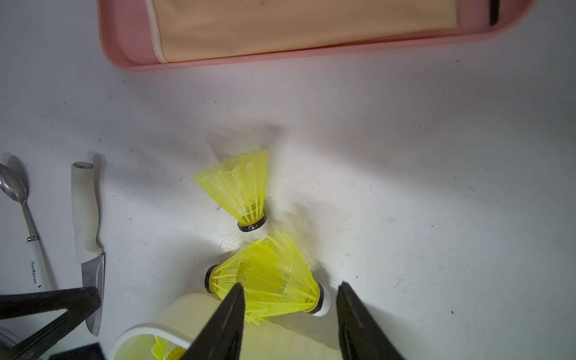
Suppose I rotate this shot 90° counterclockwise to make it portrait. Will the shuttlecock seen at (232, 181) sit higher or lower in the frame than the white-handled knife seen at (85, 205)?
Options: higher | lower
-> higher
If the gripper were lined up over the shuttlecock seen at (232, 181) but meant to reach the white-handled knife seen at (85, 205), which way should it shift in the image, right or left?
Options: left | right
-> left
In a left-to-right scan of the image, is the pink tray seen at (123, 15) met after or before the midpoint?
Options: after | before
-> before
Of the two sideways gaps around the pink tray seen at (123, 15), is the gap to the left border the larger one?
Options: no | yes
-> no
